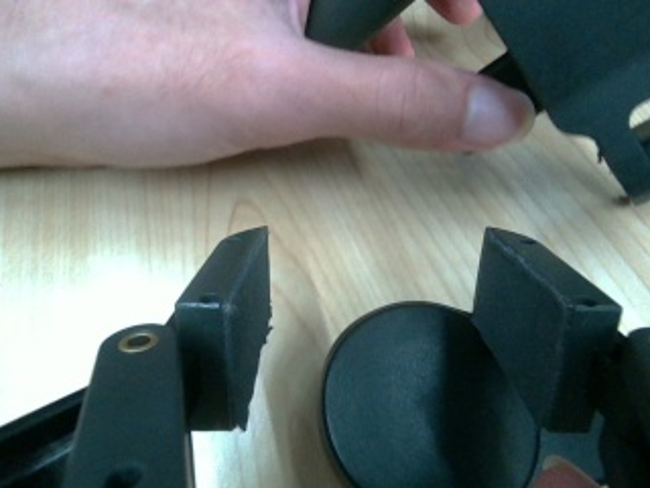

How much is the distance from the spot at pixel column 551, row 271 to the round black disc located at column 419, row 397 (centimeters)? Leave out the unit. 3.3
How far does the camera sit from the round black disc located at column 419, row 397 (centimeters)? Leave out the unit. 8.2
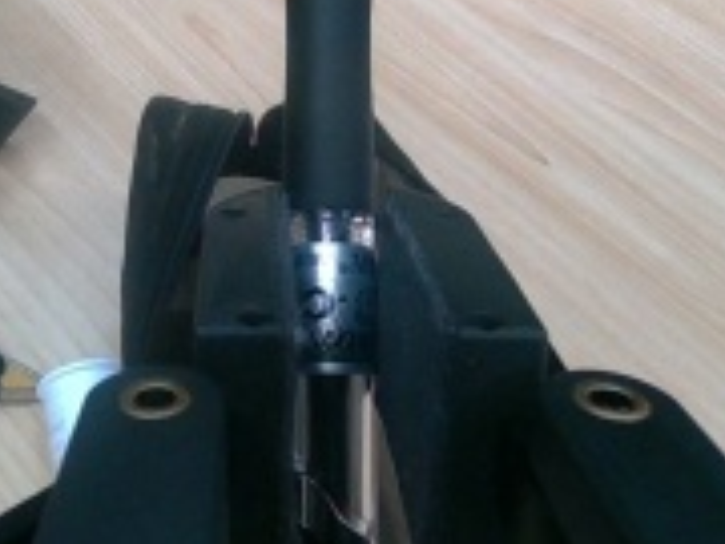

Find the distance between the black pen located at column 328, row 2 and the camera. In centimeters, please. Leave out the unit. 11.7
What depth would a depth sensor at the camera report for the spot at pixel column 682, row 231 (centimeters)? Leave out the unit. 33.4
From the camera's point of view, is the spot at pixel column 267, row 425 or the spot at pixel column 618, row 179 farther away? spot at pixel column 618, row 179
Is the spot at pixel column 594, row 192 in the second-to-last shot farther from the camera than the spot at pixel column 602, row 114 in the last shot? no
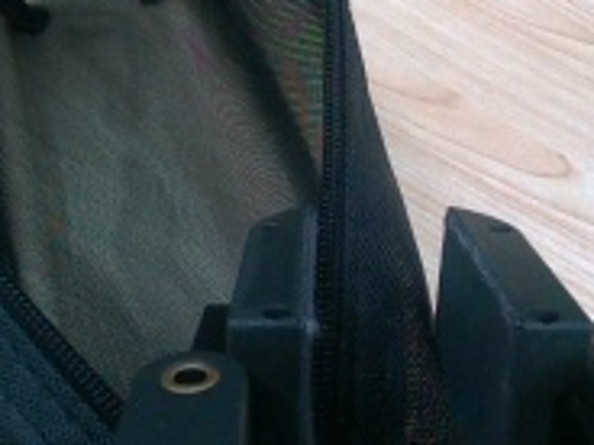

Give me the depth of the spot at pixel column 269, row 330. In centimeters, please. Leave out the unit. 7.6
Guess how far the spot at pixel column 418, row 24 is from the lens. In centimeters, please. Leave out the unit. 24.3
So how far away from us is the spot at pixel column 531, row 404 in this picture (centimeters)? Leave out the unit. 7.6
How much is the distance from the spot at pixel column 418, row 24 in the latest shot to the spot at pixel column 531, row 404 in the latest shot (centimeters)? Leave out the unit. 19.0
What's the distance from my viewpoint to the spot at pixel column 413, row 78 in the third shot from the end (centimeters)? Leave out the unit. 10.2
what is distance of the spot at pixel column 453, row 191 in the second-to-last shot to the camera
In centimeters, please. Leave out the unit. 32.2
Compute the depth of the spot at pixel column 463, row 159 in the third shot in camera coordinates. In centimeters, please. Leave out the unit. 20.9
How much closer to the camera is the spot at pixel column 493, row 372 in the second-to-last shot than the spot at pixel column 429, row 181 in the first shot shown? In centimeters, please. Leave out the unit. 6.7
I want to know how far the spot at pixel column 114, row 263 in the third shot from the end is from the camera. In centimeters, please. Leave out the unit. 13.0
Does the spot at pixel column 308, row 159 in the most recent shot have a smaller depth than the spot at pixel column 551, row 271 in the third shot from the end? no
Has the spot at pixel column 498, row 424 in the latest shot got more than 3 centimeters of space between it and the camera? yes
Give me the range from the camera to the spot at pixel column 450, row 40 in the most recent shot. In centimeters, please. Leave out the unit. 24.0
